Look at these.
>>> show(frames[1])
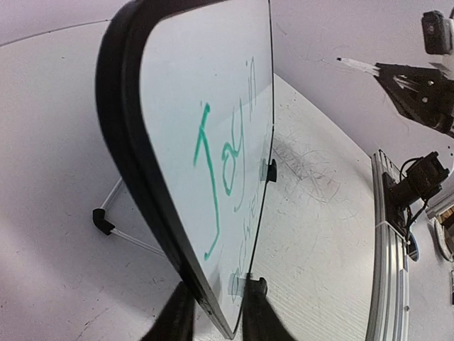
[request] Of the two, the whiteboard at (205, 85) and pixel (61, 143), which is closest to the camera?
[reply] The whiteboard at (205, 85).
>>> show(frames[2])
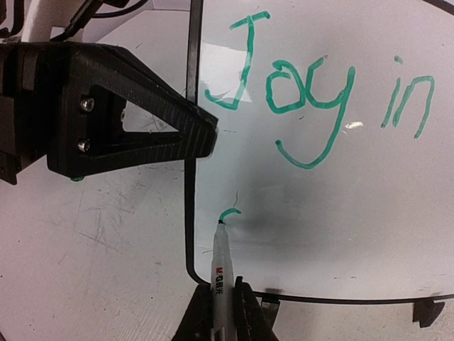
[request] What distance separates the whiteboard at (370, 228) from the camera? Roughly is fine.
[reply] 13 centimetres.
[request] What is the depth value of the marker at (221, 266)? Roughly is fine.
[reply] 10 centimetres.
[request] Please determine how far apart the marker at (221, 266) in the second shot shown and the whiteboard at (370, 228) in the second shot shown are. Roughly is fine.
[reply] 10 centimetres.
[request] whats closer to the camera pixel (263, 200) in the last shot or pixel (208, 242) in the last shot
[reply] Pixel (263, 200) in the last shot.
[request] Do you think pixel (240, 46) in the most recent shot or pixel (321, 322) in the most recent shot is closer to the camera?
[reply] Pixel (240, 46) in the most recent shot.
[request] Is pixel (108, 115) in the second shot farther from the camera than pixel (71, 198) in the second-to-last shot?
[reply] No.
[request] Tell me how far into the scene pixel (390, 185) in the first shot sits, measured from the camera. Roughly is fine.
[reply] 52 centimetres.
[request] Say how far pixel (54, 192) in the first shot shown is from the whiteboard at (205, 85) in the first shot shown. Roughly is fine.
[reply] 19 centimetres.
